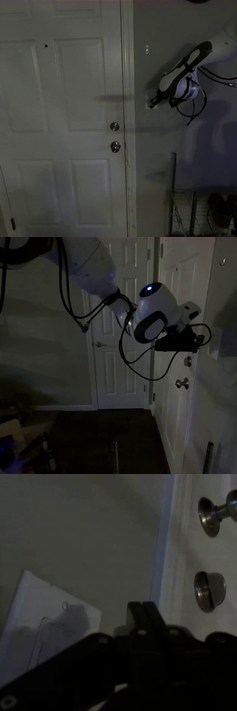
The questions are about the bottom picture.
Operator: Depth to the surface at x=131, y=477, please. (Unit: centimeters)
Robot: ~32.4 centimeters
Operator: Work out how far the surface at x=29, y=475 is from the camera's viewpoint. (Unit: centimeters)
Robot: ~22.8 centimeters
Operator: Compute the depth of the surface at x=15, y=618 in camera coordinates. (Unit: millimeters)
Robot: ~199 millimeters
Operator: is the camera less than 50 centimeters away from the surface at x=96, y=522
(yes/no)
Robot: yes
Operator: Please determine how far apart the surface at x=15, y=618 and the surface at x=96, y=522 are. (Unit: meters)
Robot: ~0.126 meters
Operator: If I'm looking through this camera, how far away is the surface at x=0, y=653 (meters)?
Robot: ~0.186 meters
